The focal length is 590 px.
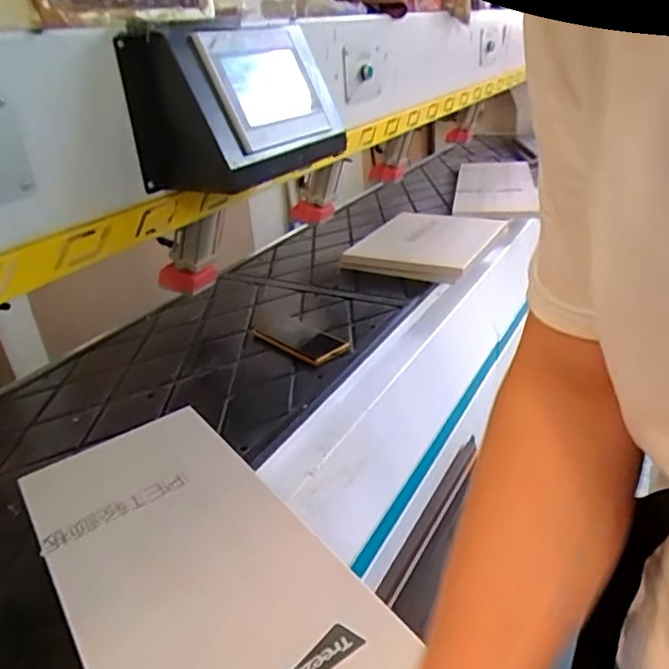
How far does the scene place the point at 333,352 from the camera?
3.012 ft

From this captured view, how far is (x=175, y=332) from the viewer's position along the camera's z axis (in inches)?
41.41

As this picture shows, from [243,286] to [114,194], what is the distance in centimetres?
50.4

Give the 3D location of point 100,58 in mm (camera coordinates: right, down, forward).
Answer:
(-274, -322, 692)

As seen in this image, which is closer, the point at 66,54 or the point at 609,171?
the point at 609,171

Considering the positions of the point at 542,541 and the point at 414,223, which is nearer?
the point at 542,541

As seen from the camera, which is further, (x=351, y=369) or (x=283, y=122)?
(x=351, y=369)

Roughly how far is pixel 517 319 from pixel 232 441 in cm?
84.4

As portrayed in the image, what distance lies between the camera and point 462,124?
2147 mm

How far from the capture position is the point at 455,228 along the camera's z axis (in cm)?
136.6

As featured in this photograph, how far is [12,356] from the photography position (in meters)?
1.770

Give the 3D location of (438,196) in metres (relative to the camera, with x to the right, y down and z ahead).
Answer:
(0.307, -0.407, 1.750)

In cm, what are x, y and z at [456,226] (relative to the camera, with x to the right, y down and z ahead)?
(28.2, -24.9, 136.8)

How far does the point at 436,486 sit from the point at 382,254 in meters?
0.528

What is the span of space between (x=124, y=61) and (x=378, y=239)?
2.533ft

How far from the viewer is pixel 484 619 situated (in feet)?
1.040

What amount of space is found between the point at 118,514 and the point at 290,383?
0.326 metres

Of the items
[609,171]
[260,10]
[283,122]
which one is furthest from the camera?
[260,10]

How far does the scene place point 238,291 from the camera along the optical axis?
3.893 feet

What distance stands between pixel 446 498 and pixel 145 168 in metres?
0.715

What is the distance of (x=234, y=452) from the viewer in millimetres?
713

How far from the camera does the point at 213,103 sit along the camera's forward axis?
70.4cm

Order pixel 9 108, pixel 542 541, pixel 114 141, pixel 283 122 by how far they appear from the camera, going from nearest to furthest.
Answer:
pixel 542 541 → pixel 9 108 → pixel 114 141 → pixel 283 122
